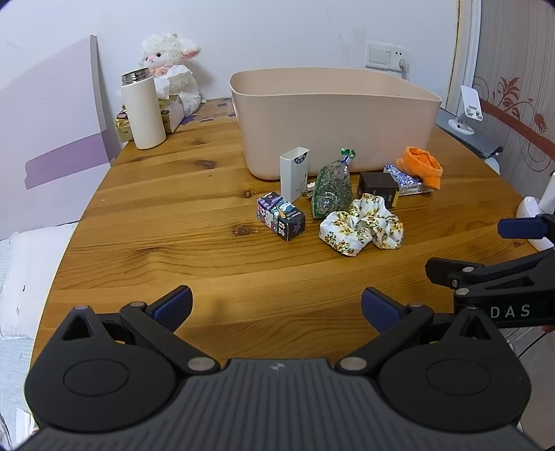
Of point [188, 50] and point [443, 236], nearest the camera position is point [443, 236].
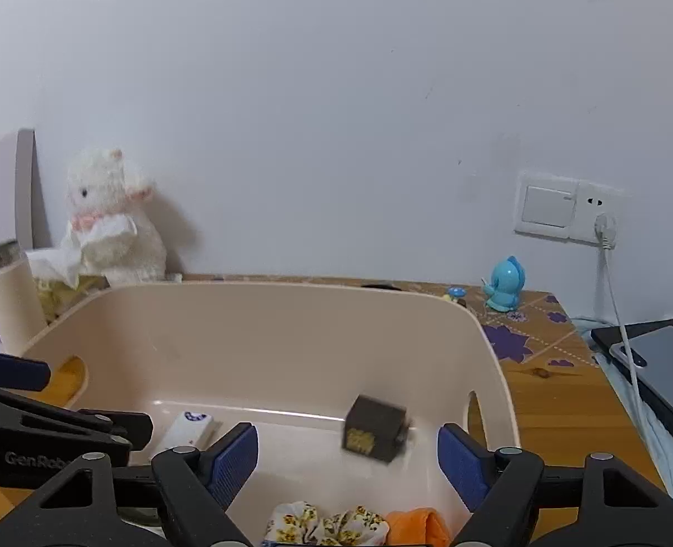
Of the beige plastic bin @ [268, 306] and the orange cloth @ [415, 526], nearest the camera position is the orange cloth.
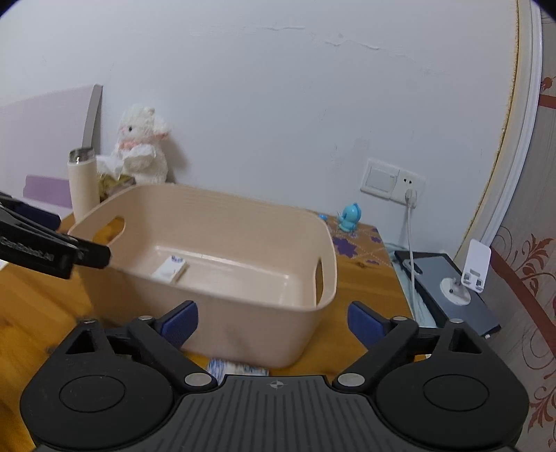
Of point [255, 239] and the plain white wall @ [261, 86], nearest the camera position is point [255, 239].
